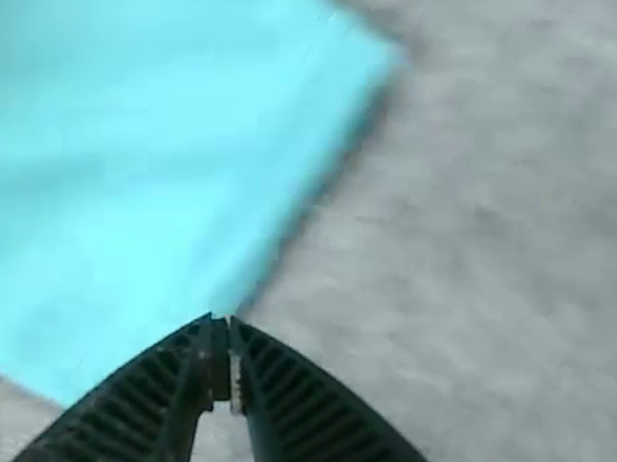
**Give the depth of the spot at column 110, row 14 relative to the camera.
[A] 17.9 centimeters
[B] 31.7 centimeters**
A

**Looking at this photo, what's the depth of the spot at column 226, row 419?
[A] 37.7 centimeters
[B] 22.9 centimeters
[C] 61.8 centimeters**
B

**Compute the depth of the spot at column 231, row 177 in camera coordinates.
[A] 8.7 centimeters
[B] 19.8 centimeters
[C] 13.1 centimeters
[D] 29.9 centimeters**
B

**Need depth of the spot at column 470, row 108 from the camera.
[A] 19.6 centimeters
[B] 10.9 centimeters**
A

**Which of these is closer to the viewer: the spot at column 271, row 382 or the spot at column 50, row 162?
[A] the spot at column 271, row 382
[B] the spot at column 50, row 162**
A

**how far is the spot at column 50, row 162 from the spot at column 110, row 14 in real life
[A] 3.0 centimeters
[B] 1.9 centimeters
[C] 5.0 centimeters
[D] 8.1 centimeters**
C

